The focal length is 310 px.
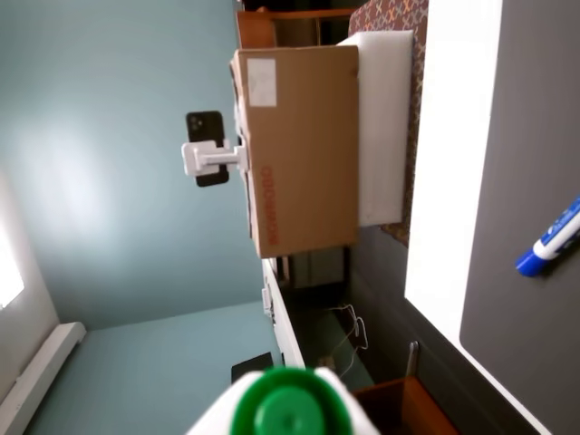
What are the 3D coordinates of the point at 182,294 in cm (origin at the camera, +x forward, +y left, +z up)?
(295.3, 99.0, -67.7)

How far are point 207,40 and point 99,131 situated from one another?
1.044m

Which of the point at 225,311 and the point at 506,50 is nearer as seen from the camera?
the point at 506,50

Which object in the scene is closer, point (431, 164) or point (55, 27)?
point (431, 164)

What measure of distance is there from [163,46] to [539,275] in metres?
2.597

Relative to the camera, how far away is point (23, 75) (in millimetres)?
2111

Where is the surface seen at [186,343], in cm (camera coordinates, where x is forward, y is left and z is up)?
(269.3, 87.1, -103.4)

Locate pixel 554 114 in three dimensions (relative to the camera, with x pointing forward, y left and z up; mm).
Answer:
(241, -206, 83)

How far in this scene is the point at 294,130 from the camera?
63.4 centimetres

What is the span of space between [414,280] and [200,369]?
2.373 m

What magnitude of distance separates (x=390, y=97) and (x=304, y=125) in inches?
7.42

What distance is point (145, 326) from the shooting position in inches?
114.03

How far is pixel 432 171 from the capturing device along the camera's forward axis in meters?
0.403

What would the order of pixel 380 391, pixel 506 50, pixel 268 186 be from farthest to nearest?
pixel 380 391 > pixel 268 186 > pixel 506 50

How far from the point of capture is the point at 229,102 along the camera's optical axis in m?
2.464

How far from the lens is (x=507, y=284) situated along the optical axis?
30.8 cm

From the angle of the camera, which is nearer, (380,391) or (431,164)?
(431,164)

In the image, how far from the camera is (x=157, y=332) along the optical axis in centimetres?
282.6

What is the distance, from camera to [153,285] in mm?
2856

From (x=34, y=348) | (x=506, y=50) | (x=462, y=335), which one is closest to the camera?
(x=506, y=50)

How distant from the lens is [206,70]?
7.702 feet

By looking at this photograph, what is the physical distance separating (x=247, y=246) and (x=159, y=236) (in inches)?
30.22

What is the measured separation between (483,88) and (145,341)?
9.981 ft
